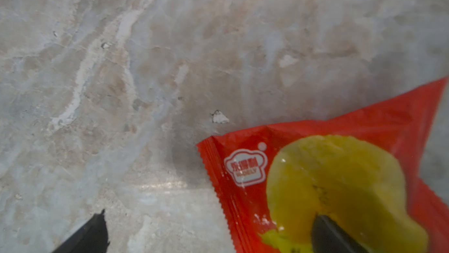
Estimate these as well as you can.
Measured in the wrist cam image, the red-yellow packet's vertical distance from the end effector's aim line is 0.042 meters up.
The off-center distance of the red-yellow packet from the gripper centerline is 0.073 meters to the right.
The approach-axis offset between the TCP and the red-yellow packet is 0.011 meters.
